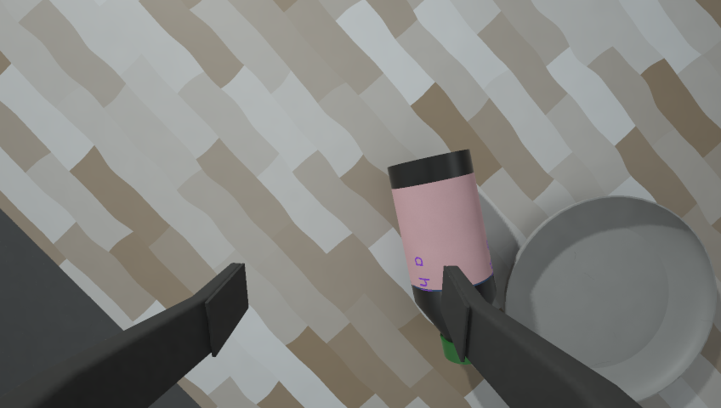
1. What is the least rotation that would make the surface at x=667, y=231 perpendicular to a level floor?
66°
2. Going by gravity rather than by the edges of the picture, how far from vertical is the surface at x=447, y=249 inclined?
78°
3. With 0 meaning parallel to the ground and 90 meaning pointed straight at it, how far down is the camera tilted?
86°
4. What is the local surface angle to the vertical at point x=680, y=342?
61°
